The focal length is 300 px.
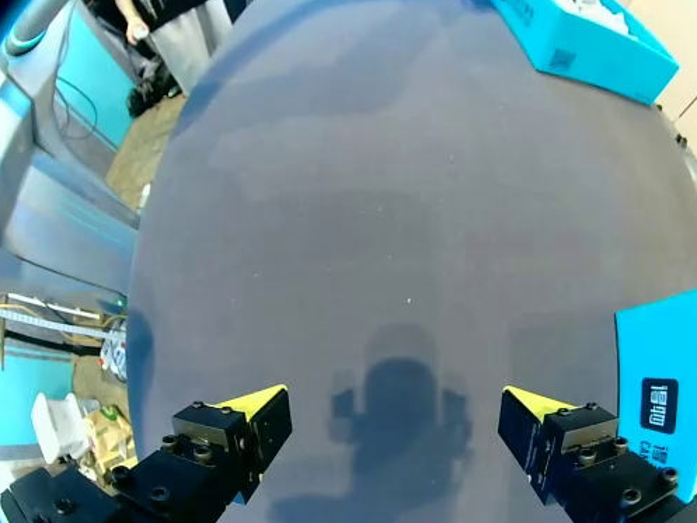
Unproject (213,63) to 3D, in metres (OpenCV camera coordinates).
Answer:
(-0.313, -0.431, 0.492)

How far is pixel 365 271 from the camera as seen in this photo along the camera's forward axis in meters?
0.30

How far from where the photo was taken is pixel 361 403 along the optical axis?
26.0 centimetres

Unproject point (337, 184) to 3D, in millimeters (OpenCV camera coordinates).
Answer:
(-14, -89, 333)

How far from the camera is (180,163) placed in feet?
1.32

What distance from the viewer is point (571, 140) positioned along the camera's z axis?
0.988ft

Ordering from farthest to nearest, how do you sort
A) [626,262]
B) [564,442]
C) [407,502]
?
[626,262], [407,502], [564,442]

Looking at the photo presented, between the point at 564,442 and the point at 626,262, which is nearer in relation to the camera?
the point at 564,442

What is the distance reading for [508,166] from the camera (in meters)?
0.30

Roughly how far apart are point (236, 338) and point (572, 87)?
0.63 metres

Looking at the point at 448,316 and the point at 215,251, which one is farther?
the point at 215,251

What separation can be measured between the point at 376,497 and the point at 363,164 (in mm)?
366

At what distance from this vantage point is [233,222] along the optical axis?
345 millimetres

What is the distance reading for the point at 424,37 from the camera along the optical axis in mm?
405

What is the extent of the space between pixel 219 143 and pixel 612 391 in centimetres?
61.5

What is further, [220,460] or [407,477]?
[407,477]

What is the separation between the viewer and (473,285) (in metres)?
0.27

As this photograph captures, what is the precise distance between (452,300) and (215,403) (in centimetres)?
28.5

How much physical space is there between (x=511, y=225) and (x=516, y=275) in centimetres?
5.7

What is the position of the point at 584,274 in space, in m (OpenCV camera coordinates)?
(0.259, 0.009, 0.251)

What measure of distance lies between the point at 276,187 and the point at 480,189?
23.8 centimetres

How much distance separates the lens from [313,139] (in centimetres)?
36.0

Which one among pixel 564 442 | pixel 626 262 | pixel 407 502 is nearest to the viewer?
pixel 564 442
